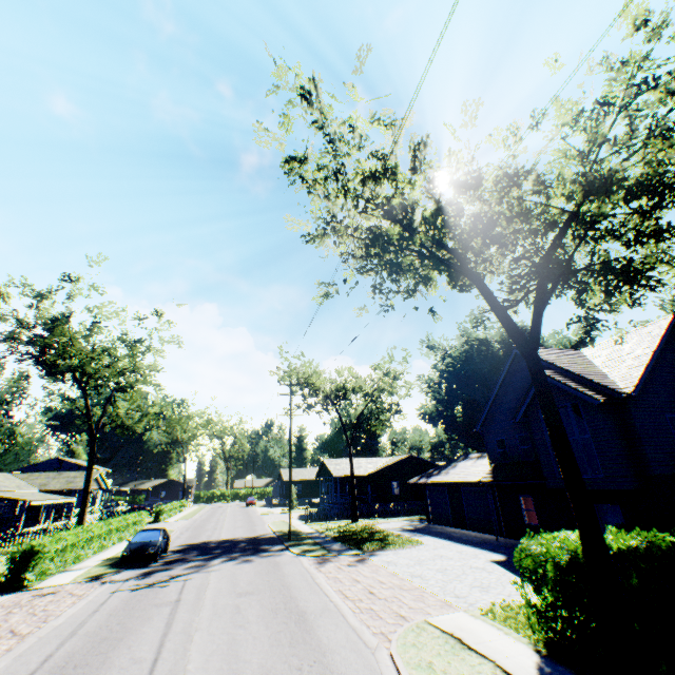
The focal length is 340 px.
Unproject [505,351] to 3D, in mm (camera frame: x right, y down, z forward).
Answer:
(25779, 2182, 51719)

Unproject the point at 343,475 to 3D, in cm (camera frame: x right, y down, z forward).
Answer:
(71, 1680, 4119)

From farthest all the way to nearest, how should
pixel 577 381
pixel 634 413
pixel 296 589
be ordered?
1. pixel 577 381
2. pixel 634 413
3. pixel 296 589

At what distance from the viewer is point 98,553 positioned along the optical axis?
2255 cm

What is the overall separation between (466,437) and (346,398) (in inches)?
912

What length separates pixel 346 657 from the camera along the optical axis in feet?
26.2

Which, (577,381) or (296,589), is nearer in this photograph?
(296,589)

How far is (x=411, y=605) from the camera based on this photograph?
35.8 feet

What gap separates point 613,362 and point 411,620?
1706cm

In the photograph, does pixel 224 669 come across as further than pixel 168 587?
No

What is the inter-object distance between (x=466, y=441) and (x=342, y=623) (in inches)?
1840

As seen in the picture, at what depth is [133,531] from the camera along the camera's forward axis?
1216 inches

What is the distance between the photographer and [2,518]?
1358 inches

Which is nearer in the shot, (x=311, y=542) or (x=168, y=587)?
(x=168, y=587)

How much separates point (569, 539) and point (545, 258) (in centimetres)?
731

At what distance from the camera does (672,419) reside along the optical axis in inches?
864

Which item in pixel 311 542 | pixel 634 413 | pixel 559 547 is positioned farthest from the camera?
pixel 311 542

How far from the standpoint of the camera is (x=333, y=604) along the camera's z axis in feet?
37.4

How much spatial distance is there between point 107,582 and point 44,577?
3.70 meters

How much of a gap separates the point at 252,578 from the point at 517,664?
11.7 meters

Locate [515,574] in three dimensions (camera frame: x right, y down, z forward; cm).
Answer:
(735, 979, 1396)

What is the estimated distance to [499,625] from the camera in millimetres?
9070

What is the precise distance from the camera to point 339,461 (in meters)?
46.2
